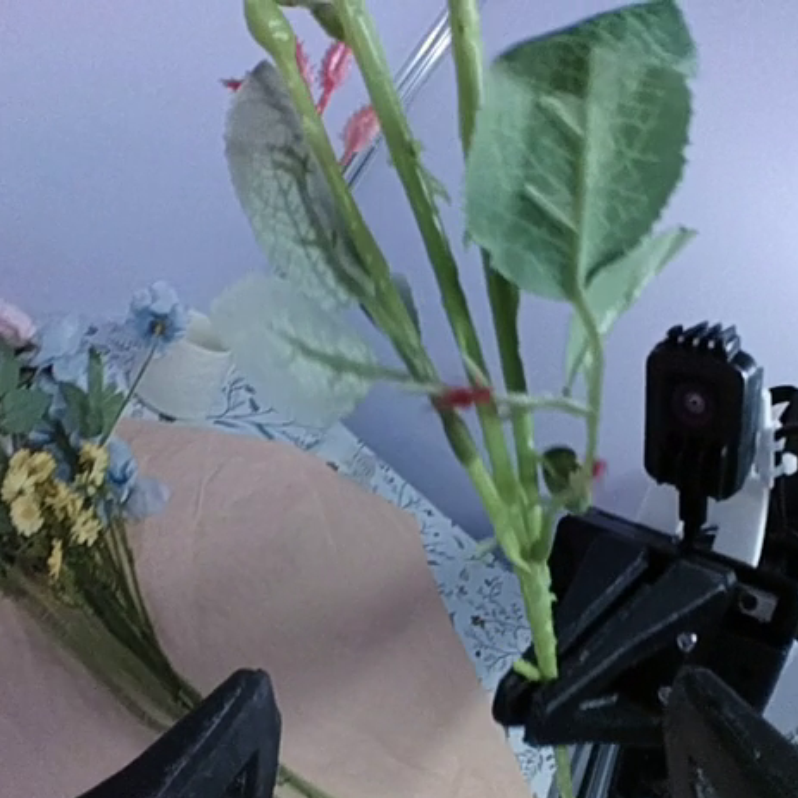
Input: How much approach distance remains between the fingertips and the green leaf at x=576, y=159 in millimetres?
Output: Approx. 34 mm.
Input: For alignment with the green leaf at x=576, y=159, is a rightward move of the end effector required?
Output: yes
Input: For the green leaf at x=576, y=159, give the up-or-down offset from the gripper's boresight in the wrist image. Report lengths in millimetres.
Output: Target offset 85 mm up.
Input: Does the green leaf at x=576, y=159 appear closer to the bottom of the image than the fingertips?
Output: No.
